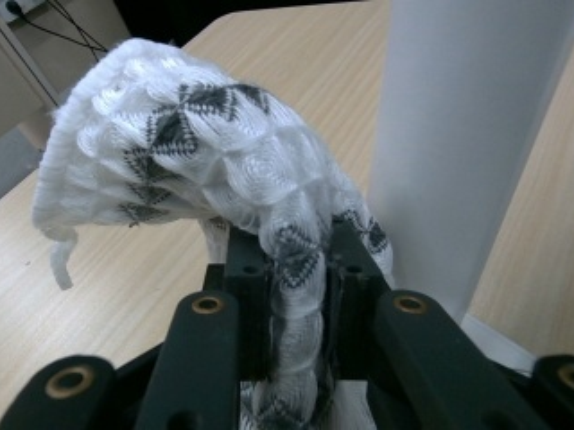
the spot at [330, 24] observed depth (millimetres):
401
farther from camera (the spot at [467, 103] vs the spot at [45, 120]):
spot at [45, 120]
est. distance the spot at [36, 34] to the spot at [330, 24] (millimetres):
1335
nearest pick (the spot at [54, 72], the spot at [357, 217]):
spot at [357, 217]
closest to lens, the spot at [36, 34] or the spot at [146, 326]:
spot at [146, 326]
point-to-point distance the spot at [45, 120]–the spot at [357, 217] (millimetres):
1741
